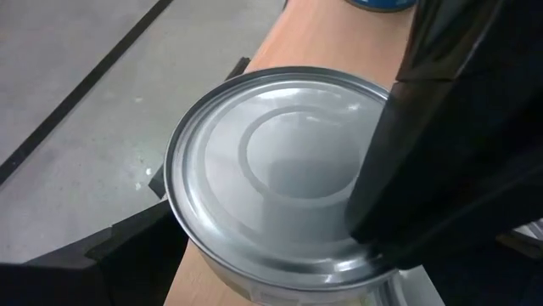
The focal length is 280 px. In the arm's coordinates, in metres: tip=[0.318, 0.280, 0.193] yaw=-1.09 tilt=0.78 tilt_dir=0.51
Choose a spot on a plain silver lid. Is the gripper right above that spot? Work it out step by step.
Plain silver lid: at (271, 161)
Going straight down, the gripper lands at: (299, 204)
Offset right in the picture ≈ -0.010 m
Offset up in the picture ≈ 0.006 m
Picture right, in the arm's axes = (cos(yaw), sin(yaw)) = (cos(-1.09), sin(-1.09)) = (0.462, -0.887)
Picture up, in the arm's axes = (-sin(yaw), cos(yaw)) = (0.887, 0.462)
Move = offset right * picture right + offset up * picture up = -0.010 * (0.462, -0.887) + 0.006 * (0.887, 0.462) = (0.001, 0.012) m
New position = tip + move = (0.318, 0.280) + (0.001, 0.012) = (0.319, 0.292) m
Distance to move = sqrt(0.001^2 + 0.012^2) = 0.012 m
Lined up (within 0.02 m)? 0.012 < 0.02, so yes
